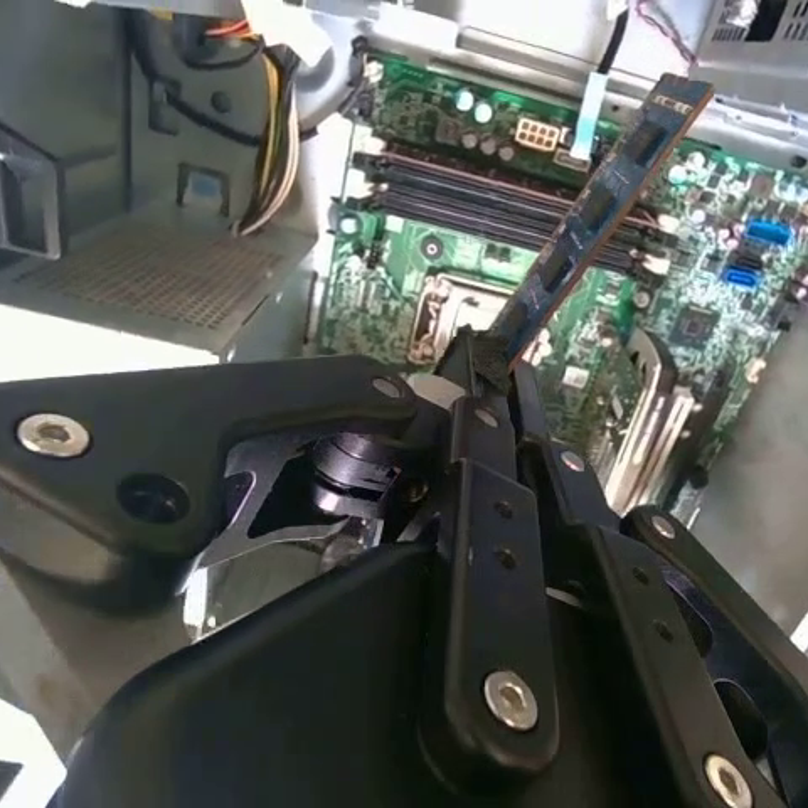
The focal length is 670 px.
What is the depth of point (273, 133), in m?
0.320
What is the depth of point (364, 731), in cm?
6.0
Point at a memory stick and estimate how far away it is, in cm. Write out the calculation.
Pixel: (606, 201)
Endpoints: (505, 344), (691, 81)
Apparent size = sqrt((691 - 505)^2 + (344 - 81)^2) = 322 px
Actual size: about 6.8 cm
Depth = focal length * actual size / apparent size = 670 * 6.8 / 322 = 14.1 cm
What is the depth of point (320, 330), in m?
0.372
